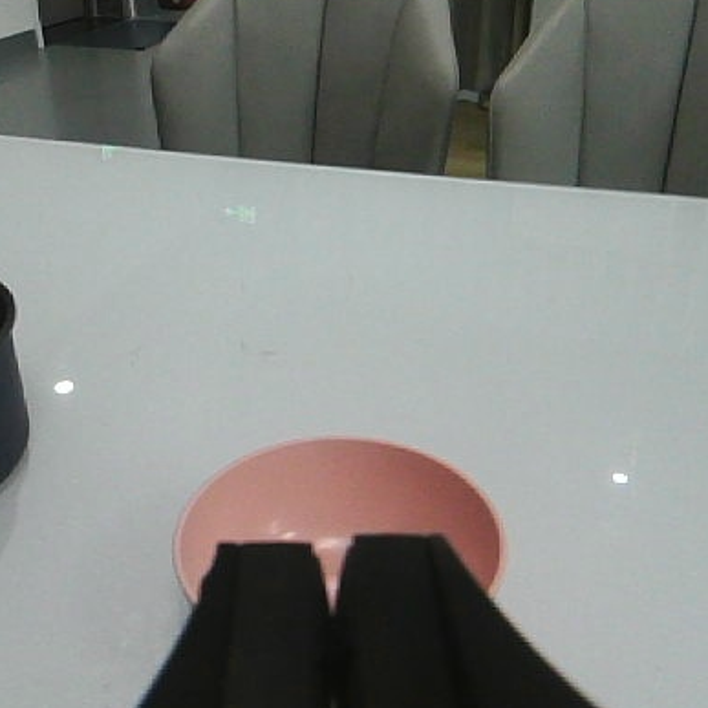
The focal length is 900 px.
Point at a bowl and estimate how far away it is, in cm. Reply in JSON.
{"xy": [322, 491], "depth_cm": 42.2}
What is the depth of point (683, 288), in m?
0.691
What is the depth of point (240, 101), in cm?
142.4
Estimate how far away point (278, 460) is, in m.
0.414
